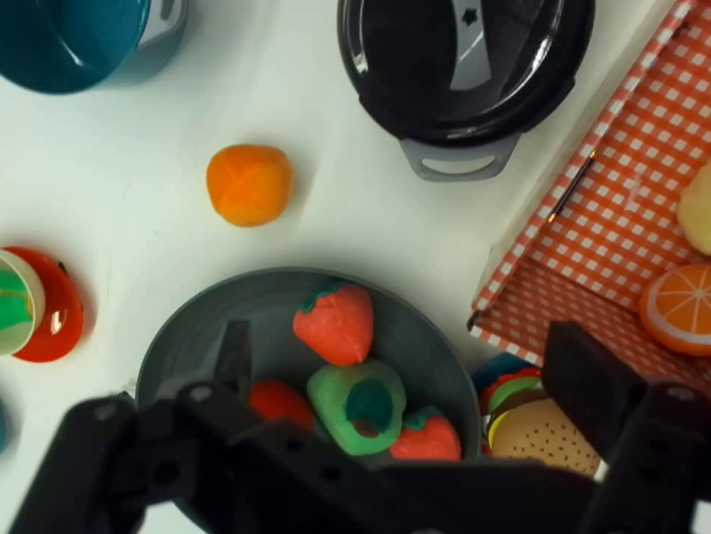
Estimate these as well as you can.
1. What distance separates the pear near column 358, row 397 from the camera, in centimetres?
33.4
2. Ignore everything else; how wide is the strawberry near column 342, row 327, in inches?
1.9
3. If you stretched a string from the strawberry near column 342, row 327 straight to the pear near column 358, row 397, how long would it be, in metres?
0.044
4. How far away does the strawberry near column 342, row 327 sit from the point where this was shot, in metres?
0.347
